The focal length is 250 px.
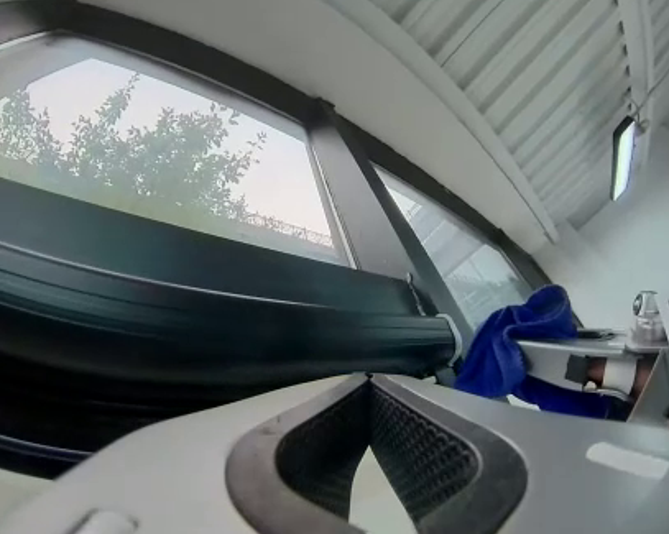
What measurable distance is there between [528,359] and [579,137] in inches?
94.20

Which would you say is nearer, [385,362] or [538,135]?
[385,362]

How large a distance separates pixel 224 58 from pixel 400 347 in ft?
2.936

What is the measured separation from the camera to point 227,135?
0.582 meters

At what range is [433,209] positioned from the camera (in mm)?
1182

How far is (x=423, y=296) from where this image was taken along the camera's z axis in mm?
279

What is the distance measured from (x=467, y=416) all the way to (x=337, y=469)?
0.056 metres

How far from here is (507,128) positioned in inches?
47.74

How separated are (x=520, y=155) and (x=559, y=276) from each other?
1.372 m

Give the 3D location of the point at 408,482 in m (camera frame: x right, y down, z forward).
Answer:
(0.026, 0.085, 0.077)

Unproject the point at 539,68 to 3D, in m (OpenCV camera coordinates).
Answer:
(1.135, -1.142, 0.882)

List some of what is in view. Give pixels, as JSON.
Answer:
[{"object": "top rail", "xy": [83, 286]}]

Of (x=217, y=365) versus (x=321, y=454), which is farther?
(x=217, y=365)

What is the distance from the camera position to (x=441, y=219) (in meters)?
1.197

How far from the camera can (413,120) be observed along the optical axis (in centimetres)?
89.3

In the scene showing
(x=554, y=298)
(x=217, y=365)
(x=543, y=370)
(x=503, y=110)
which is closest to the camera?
(x=217, y=365)

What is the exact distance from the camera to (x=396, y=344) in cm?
16.9

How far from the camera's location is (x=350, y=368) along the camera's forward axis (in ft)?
0.485
